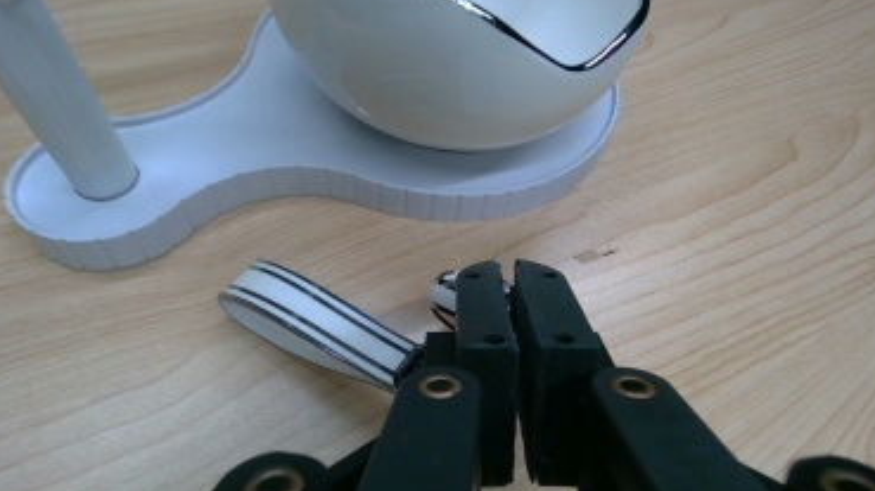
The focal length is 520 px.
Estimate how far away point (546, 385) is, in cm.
8.0
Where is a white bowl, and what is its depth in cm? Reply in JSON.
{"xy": [470, 67], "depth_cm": 14.0}
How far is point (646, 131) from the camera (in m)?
0.249
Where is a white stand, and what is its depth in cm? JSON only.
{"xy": [257, 141], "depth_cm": 19.4}
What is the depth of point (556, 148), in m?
0.215
